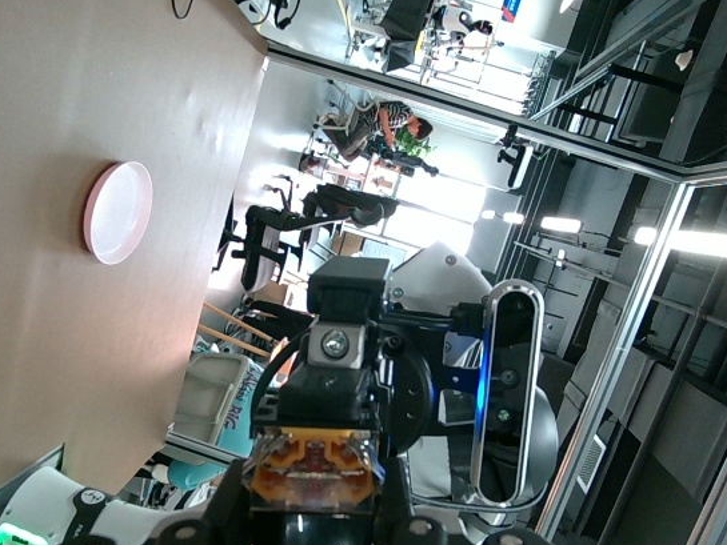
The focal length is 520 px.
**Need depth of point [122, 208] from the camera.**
The camera is 87.7 centimetres from point [122, 208].

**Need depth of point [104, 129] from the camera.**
The camera is 78.3 centimetres from point [104, 129].

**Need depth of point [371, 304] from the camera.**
The camera is 15.9 centimetres from point [371, 304].

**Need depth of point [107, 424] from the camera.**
The camera is 106.3 centimetres from point [107, 424].

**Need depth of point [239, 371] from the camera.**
The camera is 187.5 centimetres from point [239, 371].

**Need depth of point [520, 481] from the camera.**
The camera is 22.3 centimetres from point [520, 481].

